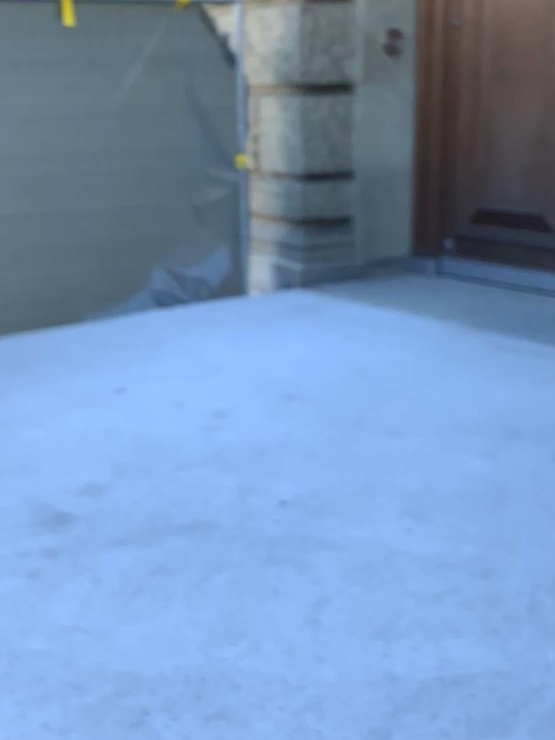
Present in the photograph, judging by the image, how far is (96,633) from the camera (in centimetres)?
280

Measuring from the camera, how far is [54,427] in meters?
4.31

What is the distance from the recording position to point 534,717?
245 centimetres

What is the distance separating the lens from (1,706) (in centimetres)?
250

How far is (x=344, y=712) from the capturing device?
248cm

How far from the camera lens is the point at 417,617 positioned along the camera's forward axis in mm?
2865

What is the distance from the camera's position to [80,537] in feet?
11.0

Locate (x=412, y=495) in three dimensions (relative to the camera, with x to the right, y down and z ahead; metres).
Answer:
(0.42, 0.39, 3.60)

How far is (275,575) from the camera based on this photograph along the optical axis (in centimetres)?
309

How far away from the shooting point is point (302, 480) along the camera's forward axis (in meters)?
3.75
